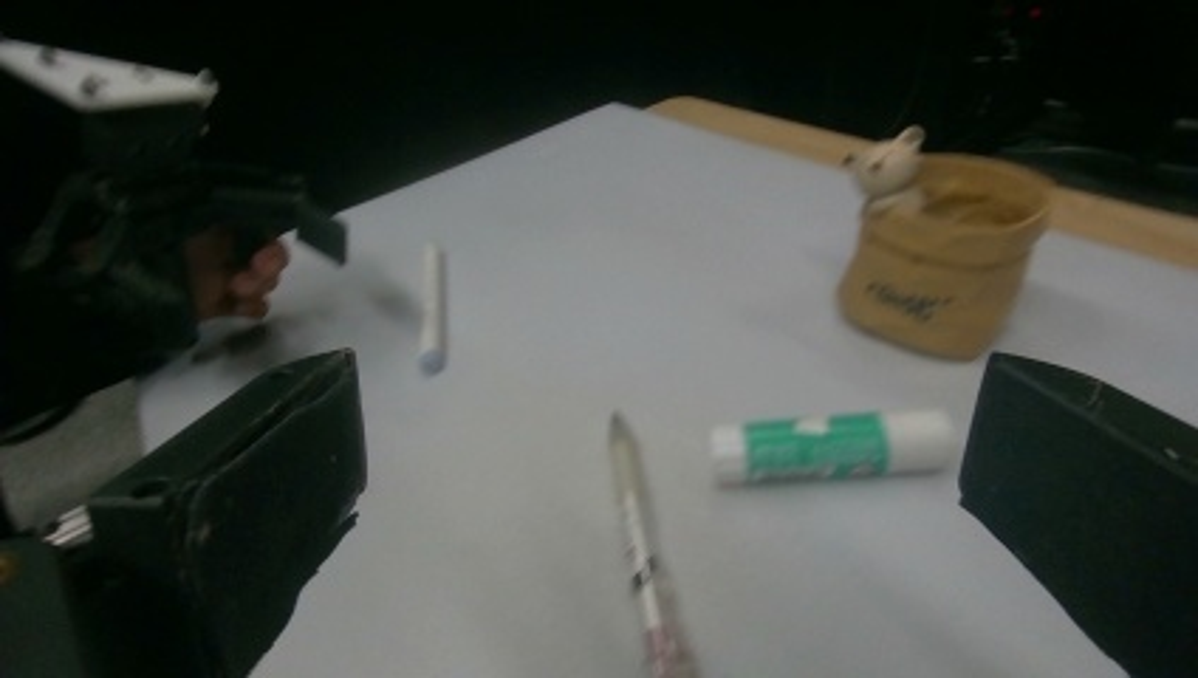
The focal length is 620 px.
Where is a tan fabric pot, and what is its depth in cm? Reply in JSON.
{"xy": [933, 275], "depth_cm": 27.9}
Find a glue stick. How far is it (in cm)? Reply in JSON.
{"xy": [863, 444], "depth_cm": 24.7}
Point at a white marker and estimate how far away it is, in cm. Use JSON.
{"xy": [433, 258], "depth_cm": 44.9}
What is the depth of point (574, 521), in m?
0.265
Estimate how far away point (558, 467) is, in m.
0.290
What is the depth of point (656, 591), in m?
0.232
